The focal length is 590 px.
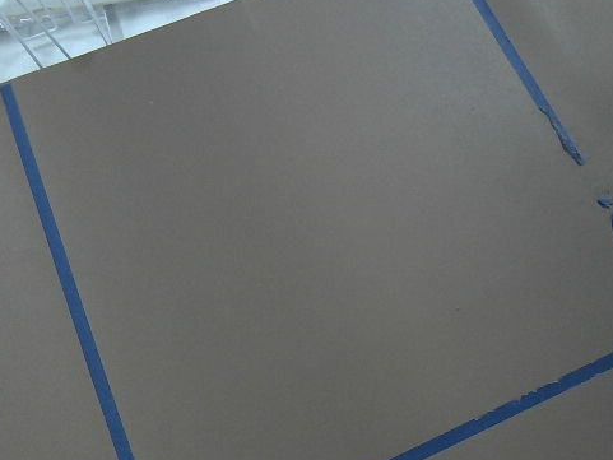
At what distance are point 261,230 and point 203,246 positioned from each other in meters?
0.05

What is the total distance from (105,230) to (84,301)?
0.186ft

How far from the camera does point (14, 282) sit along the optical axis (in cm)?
45.6

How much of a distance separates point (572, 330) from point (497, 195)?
11.8cm

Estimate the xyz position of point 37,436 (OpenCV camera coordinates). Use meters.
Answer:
(-0.188, 0.145, 0.420)

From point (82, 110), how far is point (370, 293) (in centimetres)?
27.9

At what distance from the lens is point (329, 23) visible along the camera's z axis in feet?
1.70

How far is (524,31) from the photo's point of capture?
51.3 cm

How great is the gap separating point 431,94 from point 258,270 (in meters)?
0.21

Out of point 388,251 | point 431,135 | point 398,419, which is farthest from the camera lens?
point 431,135

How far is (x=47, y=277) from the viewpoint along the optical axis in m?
0.46

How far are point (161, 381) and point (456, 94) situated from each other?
1.073 feet

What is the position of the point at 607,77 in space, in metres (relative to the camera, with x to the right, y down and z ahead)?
(0.256, -0.131, 0.497)

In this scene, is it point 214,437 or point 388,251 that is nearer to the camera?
point 214,437

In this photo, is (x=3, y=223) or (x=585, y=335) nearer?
(x=585, y=335)

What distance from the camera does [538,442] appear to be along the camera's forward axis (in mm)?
408

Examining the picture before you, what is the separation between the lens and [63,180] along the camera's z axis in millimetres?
480

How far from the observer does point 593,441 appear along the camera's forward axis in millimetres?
407

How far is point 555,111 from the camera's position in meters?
0.49

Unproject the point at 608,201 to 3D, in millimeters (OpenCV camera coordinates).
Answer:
(241, -23, 463)

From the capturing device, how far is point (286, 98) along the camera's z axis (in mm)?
498

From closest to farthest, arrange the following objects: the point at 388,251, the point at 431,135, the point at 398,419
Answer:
the point at 398,419 → the point at 388,251 → the point at 431,135
